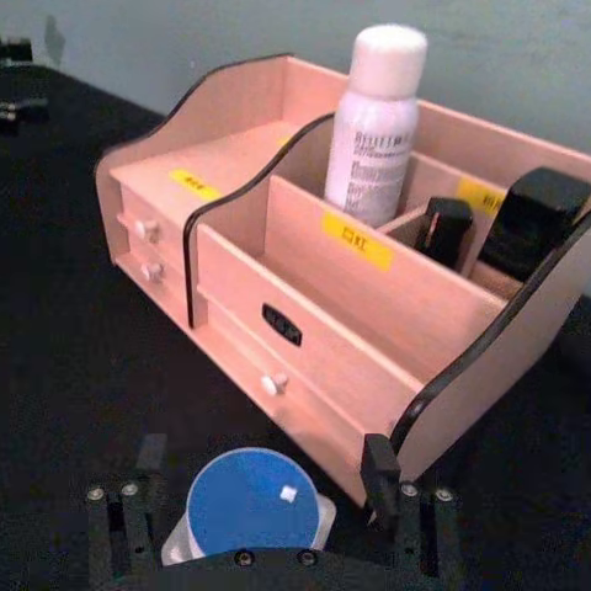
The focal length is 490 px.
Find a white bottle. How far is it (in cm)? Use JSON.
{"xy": [376, 120], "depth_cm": 24.5}
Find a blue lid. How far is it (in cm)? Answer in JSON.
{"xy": [237, 507], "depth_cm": 19.2}
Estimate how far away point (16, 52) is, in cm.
40.3
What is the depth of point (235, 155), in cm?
37.9
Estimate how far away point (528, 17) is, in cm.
33.6
